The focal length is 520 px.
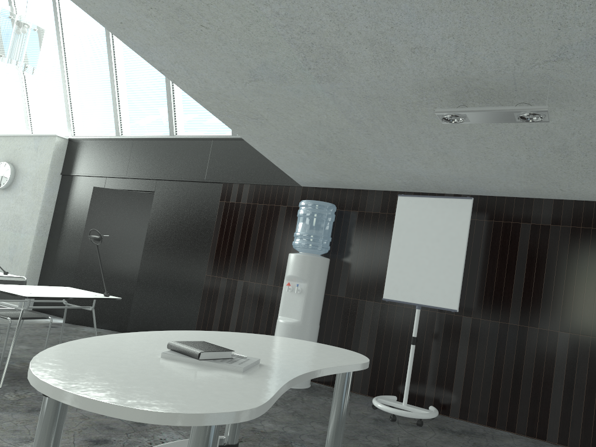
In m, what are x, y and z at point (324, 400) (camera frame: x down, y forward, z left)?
(1.56, 4.58, -0.23)

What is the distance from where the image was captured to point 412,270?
4.52m

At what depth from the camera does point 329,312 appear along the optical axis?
5253 mm

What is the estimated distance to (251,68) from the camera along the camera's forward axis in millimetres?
3379

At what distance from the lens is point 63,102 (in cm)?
766

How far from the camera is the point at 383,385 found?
4900mm

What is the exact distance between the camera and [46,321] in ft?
21.9

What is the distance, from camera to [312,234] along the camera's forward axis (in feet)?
16.3

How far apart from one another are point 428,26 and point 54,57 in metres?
6.62

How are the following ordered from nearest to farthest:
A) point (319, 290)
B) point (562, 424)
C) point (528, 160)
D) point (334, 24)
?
point (334, 24)
point (528, 160)
point (562, 424)
point (319, 290)

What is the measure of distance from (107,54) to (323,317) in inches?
182

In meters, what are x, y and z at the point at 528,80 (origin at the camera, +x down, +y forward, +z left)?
(-0.78, 2.85, -1.27)

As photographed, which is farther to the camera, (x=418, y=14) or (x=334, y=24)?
(x=334, y=24)

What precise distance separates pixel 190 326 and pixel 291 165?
236 centimetres

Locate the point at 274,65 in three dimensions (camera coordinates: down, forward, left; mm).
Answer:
(-996, 3288, 147)

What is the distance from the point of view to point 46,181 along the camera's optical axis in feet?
24.3

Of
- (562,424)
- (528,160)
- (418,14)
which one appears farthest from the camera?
(562,424)

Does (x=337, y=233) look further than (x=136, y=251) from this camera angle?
No

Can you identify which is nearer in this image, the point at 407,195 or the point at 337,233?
the point at 407,195

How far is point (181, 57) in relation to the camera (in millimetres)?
3443

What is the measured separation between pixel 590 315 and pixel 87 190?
247 inches

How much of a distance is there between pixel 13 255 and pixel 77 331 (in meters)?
2.04

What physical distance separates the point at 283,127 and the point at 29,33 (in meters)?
1.93
